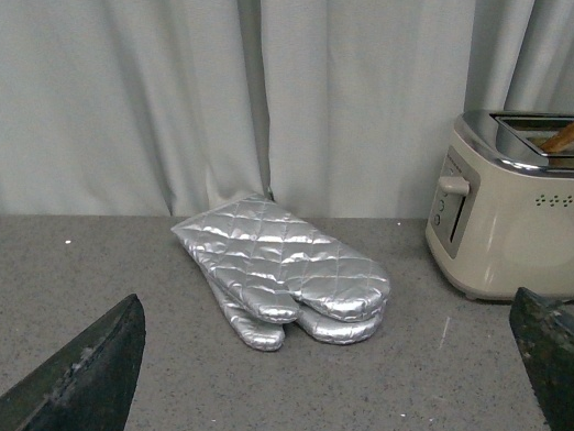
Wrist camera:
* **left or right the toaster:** right
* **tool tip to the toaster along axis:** 12 inches
